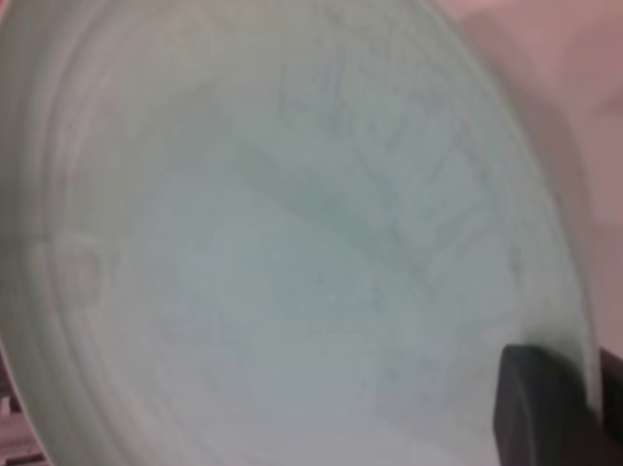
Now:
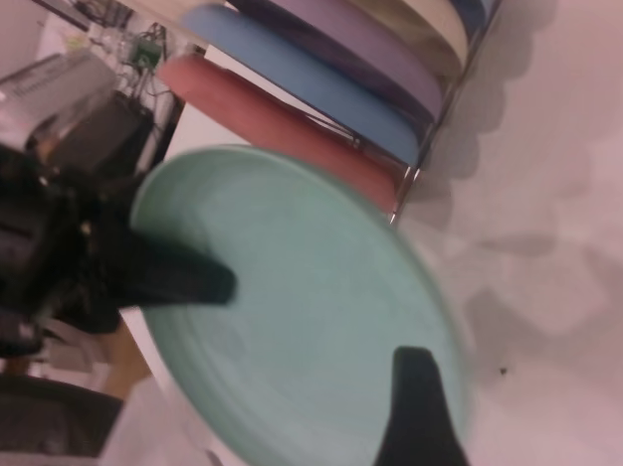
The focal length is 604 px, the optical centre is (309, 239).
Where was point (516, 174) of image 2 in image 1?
out of view
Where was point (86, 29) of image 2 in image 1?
out of view
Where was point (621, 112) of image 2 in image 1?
out of view
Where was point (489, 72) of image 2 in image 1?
out of view
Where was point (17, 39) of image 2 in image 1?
out of view
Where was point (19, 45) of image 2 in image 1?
out of view
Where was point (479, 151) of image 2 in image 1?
out of view
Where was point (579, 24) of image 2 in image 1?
out of view
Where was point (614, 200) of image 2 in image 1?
out of view
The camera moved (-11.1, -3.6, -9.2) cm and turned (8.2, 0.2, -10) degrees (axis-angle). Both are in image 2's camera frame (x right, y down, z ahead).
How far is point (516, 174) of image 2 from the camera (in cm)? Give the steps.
Match in image 1: out of view, so can't triangulate
Depth by eye: about 39.6 cm
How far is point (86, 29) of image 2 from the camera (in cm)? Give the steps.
Match in image 1: out of view, so can't triangulate
Depth by eye: about 238.7 cm
